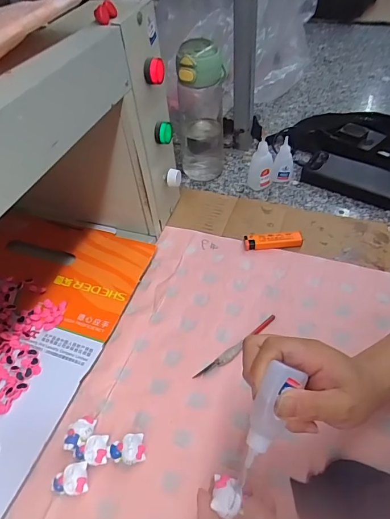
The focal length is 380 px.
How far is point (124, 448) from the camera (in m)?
0.355
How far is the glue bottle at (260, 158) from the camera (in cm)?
62.7
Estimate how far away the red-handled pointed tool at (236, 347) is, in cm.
43.7
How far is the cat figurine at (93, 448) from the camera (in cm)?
36.4
